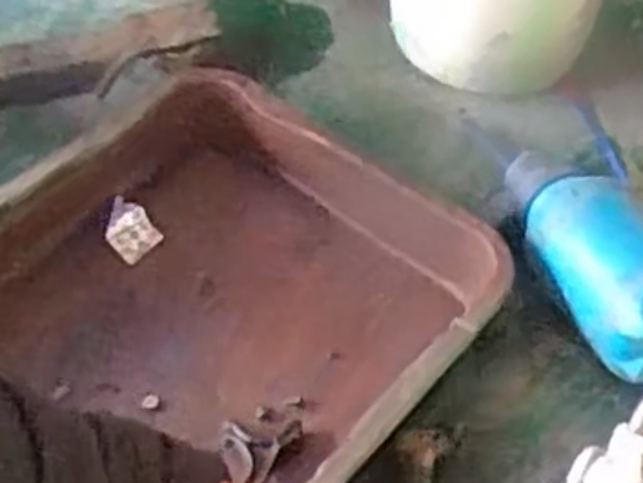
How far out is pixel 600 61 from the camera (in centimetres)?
130.7

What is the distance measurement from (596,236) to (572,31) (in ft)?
1.069

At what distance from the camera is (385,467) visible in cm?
99.6

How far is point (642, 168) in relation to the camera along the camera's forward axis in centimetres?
121.4

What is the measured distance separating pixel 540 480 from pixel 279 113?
0.489 metres

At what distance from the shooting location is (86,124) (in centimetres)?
117.6

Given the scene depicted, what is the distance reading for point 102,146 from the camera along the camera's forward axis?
117.5 cm

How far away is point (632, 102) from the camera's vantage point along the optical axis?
1283 millimetres

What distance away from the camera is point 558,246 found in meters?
1.006

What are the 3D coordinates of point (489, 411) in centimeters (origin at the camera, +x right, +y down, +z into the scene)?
(15.8, 16.0, 100.0)

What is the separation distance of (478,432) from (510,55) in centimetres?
46.9

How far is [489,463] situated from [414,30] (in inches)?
21.02

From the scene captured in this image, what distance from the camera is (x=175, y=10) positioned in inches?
48.76

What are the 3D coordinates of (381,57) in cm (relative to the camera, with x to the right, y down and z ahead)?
(7.4, -22.6, 130.1)

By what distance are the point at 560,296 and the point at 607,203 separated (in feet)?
0.339

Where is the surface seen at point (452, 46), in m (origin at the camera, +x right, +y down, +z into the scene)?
(0.156, -0.232, 1.252)

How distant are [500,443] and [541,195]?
0.815 feet

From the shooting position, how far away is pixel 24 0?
4.309 ft
